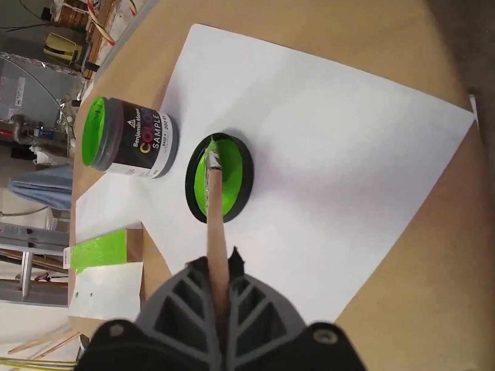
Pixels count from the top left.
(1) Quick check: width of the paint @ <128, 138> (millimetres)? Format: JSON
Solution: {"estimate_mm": 67}
